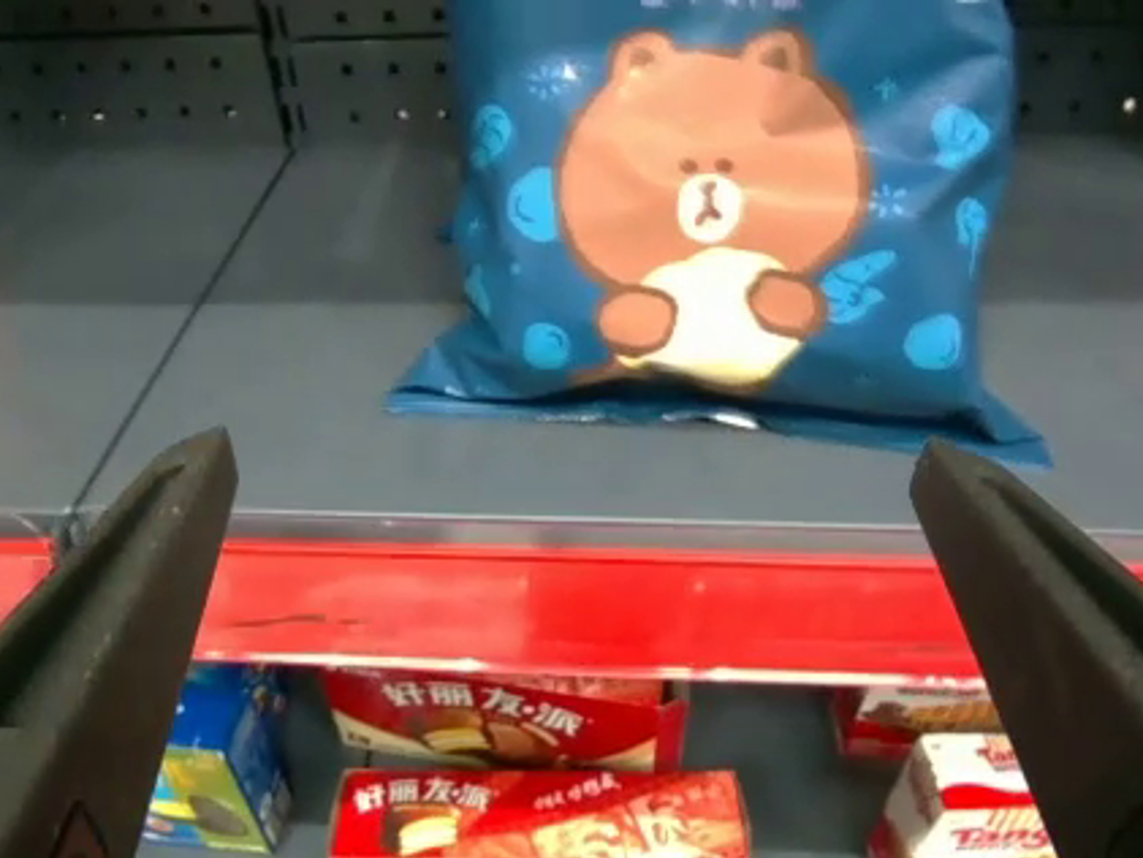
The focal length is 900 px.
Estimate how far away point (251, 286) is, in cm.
37.5
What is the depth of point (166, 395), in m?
0.32
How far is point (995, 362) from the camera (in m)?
0.32
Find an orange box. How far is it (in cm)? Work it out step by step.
Pixel: (476, 853)
Edge pixels: (329, 856), (747, 856)
Size in the image = 747 - 329 = 418 px
Physical size ≈ 24.3 cm
Depth = focal length * physical size / size in the image = 900 * 24.3 / 418 = 52.3 cm
